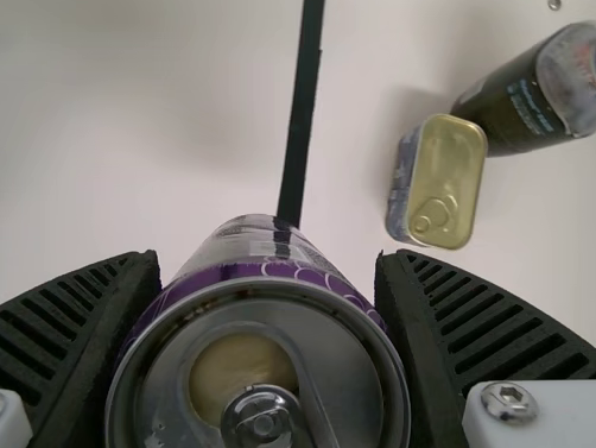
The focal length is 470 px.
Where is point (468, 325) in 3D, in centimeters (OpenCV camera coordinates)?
(3.2, 1.9, 8.6)

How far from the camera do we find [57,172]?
338 millimetres

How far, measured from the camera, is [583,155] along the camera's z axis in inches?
17.13

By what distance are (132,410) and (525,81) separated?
309mm

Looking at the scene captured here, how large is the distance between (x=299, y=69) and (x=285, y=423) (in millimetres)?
341

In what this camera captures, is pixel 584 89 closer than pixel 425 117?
Yes

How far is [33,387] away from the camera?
0.239 ft

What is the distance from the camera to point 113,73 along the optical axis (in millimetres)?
350

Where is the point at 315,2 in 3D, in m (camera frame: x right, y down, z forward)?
(0.014, -0.182, 0.386)

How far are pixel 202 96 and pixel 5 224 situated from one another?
0.168 meters

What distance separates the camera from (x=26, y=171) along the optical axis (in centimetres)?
33.4

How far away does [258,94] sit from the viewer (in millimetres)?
372

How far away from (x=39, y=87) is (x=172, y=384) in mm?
331

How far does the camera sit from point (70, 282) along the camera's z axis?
9.8 cm

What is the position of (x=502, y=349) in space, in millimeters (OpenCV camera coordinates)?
(35, 22, 79)

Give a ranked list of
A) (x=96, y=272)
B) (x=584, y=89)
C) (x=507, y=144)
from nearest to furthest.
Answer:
(x=96, y=272), (x=584, y=89), (x=507, y=144)

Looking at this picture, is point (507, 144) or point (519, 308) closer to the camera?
point (519, 308)

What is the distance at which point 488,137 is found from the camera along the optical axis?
0.358m

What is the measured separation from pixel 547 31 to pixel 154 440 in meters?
0.488

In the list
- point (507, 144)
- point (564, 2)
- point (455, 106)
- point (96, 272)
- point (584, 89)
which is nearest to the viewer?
point (96, 272)

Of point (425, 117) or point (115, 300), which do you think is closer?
point (115, 300)

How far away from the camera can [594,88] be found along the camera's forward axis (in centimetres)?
27.4

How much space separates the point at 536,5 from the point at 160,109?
35.4cm
